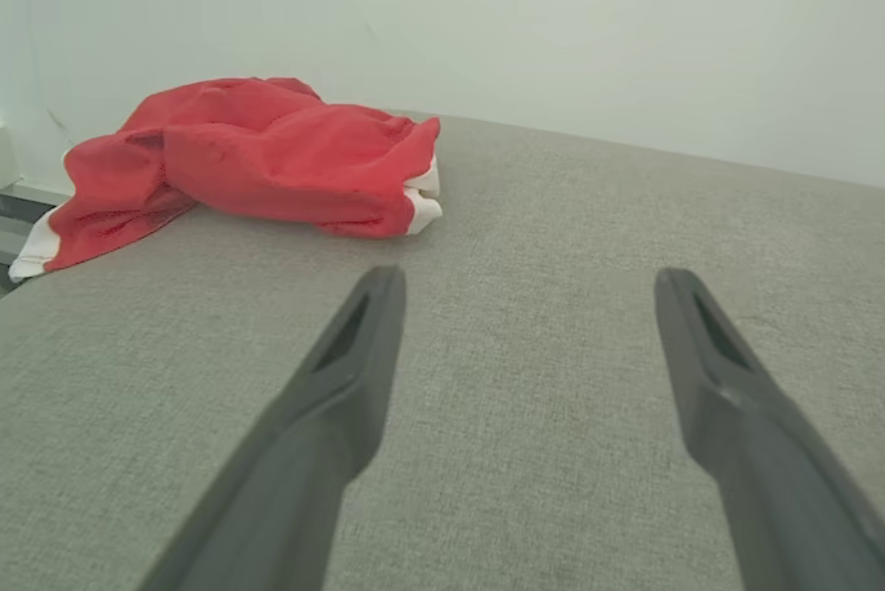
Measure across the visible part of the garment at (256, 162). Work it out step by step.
Real size ≈ 20.5 cm
Endpoints: (74, 184), (435, 142)
Size in the image = √((435 − 74)² + (184 − 142)²) = 363 px
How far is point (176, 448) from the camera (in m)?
0.235
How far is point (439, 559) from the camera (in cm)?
20.5
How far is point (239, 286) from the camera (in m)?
0.310
